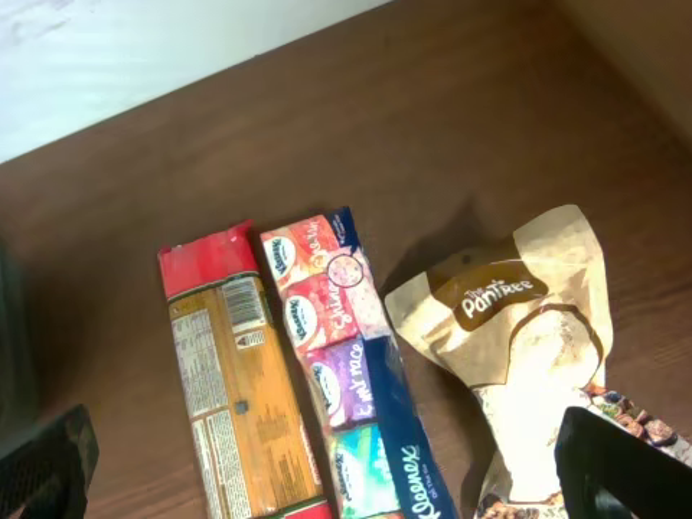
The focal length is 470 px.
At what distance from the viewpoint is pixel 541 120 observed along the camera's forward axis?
1.469 feet

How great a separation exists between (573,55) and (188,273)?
0.43m

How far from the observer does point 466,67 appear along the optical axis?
0.49 m

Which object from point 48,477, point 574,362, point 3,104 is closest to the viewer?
point 48,477

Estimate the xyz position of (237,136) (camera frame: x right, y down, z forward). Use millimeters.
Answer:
(-115, -130, 488)

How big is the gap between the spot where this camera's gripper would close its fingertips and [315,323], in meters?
0.23

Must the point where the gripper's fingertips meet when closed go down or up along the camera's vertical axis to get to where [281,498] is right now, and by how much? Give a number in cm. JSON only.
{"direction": "down", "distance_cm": 12.8}

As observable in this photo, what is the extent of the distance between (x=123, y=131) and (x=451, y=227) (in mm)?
374

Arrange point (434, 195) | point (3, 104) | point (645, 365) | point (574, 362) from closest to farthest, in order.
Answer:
point (574, 362) → point (645, 365) → point (434, 195) → point (3, 104)

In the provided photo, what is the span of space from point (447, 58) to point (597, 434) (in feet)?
1.58

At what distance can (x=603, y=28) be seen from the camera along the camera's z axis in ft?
1.54

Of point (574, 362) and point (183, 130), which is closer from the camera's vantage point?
point (574, 362)

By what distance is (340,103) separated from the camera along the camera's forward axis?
488 millimetres

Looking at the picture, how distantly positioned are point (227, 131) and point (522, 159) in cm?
29.7

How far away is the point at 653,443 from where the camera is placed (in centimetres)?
30.7

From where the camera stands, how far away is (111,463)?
368 millimetres

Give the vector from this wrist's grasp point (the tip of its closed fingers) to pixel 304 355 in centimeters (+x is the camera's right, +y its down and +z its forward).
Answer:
(-2.5, 3.2, 23.0)

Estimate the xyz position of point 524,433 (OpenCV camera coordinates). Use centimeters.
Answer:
(11.4, 11.2, 30.5)

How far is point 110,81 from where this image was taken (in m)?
0.49

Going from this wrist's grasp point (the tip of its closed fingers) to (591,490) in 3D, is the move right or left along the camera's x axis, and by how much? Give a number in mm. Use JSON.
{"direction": "right", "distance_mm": 48}

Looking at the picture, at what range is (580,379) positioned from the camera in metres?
0.31

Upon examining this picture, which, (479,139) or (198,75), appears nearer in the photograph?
(479,139)

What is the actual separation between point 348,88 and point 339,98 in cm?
1.6

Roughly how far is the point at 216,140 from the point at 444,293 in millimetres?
294

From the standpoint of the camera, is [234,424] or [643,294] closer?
[234,424]

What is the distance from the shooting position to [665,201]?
15.71 inches

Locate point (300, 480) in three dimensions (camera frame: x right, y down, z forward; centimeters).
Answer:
(-3.2, 15.3, 32.2)
